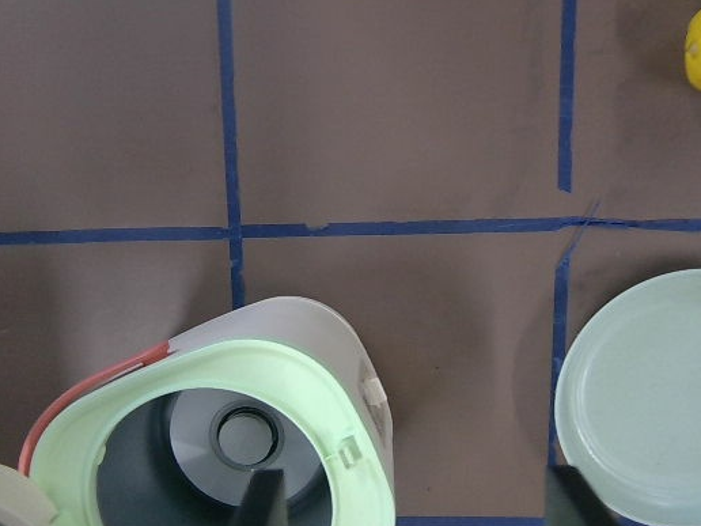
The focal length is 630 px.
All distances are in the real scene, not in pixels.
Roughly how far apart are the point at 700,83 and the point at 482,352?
23.8 centimetres

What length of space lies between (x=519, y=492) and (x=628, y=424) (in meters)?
0.10

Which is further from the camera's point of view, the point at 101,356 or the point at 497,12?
the point at 101,356

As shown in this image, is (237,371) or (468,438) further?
(468,438)

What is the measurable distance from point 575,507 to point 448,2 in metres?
0.38

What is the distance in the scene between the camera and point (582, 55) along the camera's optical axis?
1.421 ft

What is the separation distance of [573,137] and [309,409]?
0.908 feet

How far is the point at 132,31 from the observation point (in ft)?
1.51

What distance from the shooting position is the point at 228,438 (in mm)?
452

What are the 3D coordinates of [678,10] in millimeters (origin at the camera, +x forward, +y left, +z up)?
(422, -225, 173)

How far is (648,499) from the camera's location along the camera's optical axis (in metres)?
0.47

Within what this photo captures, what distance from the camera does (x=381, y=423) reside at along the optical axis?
38.8cm

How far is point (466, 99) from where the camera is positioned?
1.462 ft

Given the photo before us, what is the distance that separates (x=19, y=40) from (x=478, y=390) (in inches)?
16.94

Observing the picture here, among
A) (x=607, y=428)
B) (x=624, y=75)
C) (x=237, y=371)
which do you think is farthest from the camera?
(x=607, y=428)

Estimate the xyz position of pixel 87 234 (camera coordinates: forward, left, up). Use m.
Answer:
(0.489, 0.201, 0.022)

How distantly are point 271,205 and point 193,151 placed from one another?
0.228ft

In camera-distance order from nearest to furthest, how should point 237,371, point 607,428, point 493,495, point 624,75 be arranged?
point 237,371 → point 624,75 → point 607,428 → point 493,495

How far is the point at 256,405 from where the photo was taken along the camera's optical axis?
44.9cm

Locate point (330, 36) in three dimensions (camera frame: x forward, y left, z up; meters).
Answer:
(0.447, 0.014, 0.161)

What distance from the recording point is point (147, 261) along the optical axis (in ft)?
1.60

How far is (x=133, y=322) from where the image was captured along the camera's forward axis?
49.8 cm

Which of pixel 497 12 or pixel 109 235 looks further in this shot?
pixel 109 235
